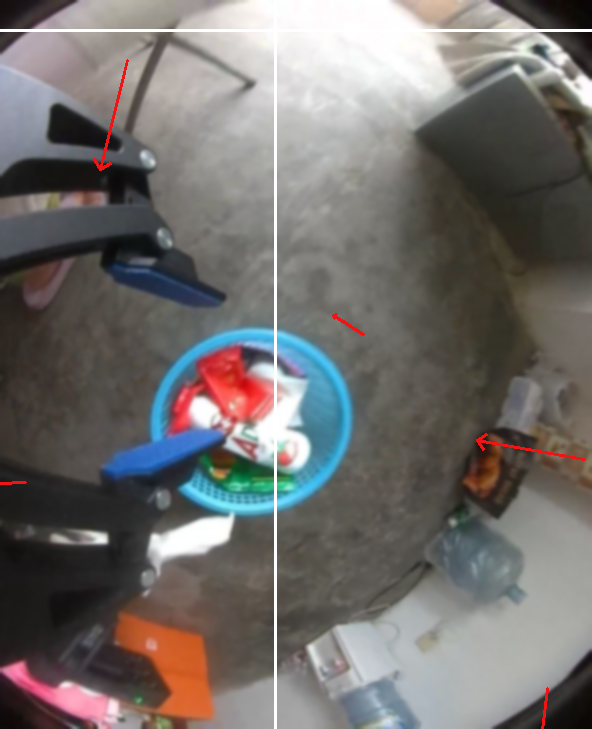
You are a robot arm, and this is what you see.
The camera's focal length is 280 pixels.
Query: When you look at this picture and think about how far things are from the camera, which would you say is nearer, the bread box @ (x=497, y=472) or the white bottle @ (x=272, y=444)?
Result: the white bottle
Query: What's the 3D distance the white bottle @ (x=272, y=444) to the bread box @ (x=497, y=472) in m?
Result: 0.720 m
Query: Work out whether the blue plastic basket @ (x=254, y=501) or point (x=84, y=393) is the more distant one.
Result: point (x=84, y=393)
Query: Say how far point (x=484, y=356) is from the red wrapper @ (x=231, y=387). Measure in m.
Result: 0.706 m
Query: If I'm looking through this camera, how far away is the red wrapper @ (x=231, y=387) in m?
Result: 0.352 m
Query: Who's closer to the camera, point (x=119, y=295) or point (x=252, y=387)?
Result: point (x=252, y=387)
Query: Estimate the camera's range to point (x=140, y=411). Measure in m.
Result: 0.473 m
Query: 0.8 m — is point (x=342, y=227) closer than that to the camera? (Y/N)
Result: Y
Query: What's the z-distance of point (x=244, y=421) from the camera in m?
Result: 0.336 m
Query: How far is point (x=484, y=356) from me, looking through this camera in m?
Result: 0.651 m
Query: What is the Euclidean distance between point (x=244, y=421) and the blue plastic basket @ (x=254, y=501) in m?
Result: 0.120 m
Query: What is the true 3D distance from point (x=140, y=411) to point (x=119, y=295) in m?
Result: 0.217 m
